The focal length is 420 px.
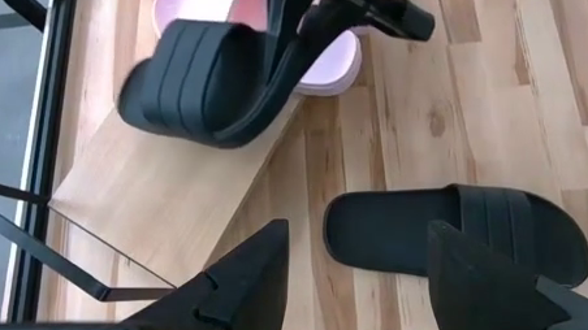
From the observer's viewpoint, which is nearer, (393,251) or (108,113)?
(393,251)

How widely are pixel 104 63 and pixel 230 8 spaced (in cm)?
24.2

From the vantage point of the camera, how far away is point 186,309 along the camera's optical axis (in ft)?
0.207

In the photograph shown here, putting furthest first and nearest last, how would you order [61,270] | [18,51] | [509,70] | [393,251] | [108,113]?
[18,51]
[108,113]
[509,70]
[393,251]
[61,270]

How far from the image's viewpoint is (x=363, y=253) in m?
0.429

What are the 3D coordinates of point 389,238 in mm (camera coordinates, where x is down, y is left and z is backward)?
(75, -98, -425)

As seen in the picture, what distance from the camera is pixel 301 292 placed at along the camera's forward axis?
0.455 m

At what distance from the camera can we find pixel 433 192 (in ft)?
1.427

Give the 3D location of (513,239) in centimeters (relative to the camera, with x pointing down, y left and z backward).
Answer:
(6.8, -20.0, -36.9)

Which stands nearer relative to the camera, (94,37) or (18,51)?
(94,37)

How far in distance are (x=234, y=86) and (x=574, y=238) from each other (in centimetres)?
34.4

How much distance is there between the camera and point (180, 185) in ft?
1.543

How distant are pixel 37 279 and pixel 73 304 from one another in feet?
0.182

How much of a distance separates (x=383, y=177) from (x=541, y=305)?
0.418 metres

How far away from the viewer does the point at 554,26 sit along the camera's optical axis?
1.598 feet

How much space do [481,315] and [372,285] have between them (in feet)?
1.274

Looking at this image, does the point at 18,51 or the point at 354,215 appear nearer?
the point at 354,215

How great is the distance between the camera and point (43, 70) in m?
0.599

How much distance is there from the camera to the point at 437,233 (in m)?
0.095

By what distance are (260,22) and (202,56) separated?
17.9 cm

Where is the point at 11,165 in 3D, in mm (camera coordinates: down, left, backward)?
(3, 1001, -1561)

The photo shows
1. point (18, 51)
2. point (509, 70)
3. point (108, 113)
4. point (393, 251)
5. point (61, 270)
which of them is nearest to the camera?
point (61, 270)

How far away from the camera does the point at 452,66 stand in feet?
1.628
